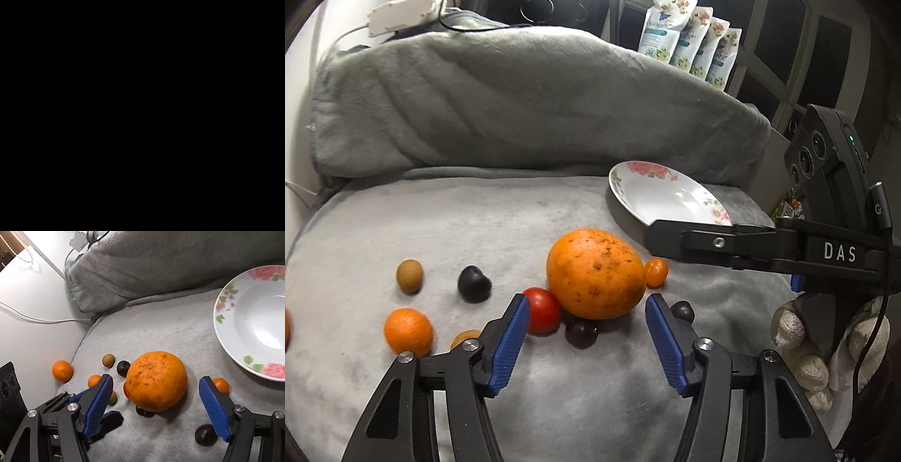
Q: The spot at pixel (x=211, y=415) is how far from the camera? [centimeters] Leave out the unit.
A: 8.3
Q: Camera-to-large orange at (x=157, y=379) range? [centimeters] Leave out the unit.
A: 14.3
Q: What's the as-the-crow-flies distance from the empty flowered plate at (x=277, y=321) to the large orange at (x=157, y=379)? [centimeters] Leave out the unit.
A: 16.5
Q: Camera-to-mandarin at (x=62, y=370) range? [centimeters] Leave out the unit.
A: 37.2
Q: Identify whichever of the empty flowered plate at (x=277, y=321) and the spot at pixel (x=85, y=276) lies farther from the camera.
A: spot at pixel (x=85, y=276)
Q: which is deeper the spot at pixel (x=104, y=451) or the spot at pixel (x=27, y=338)
A: spot at pixel (x=27, y=338)
Q: Depth-wise, the spot at pixel (x=170, y=254) or the spot at pixel (x=119, y=308): which comes first?
A: spot at pixel (x=170, y=254)
